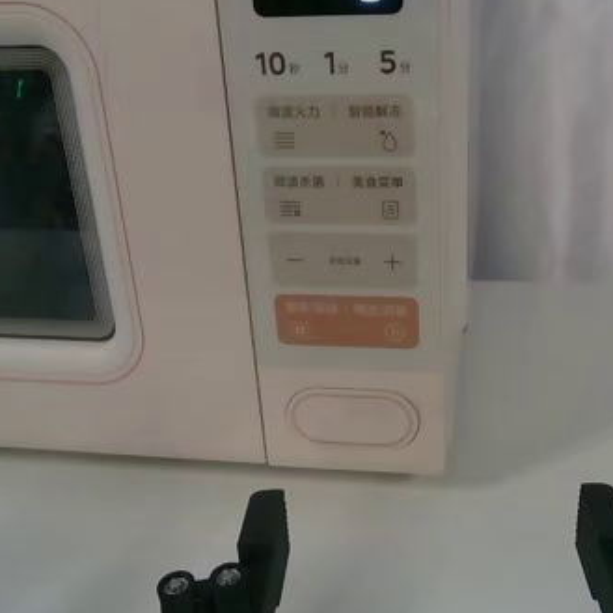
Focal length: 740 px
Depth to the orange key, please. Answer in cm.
About 29.7 centimetres.

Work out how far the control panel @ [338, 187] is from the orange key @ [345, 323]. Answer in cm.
About 5.7 centimetres.

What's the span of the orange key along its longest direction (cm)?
About 5.8 centimetres.

